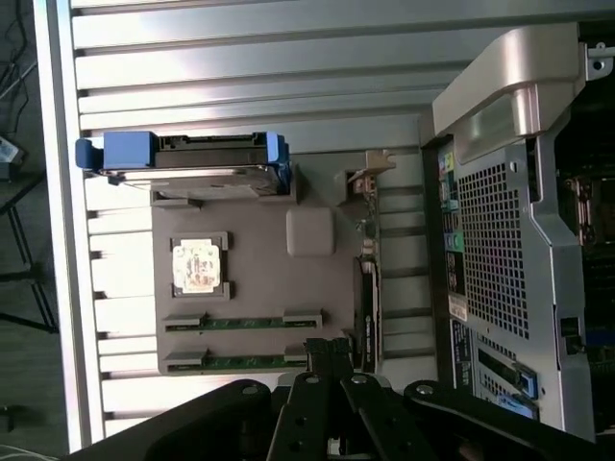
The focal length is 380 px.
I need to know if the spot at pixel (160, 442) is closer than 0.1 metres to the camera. Yes
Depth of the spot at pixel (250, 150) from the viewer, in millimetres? 214 millimetres
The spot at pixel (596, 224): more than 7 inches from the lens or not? Yes
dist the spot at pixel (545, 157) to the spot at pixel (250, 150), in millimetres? 169 millimetres
